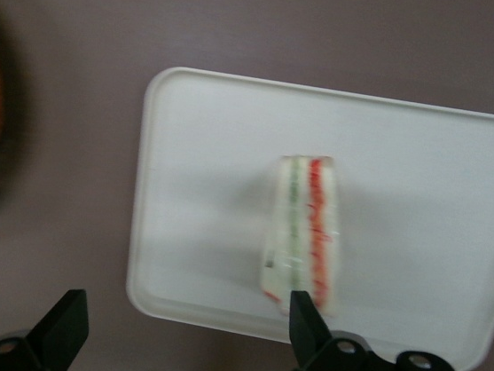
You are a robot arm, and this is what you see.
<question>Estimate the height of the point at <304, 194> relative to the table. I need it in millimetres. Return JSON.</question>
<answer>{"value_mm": 24}</answer>
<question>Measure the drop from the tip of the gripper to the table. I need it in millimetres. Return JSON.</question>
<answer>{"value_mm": 194}</answer>
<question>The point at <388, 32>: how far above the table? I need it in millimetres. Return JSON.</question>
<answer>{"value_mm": 0}</answer>
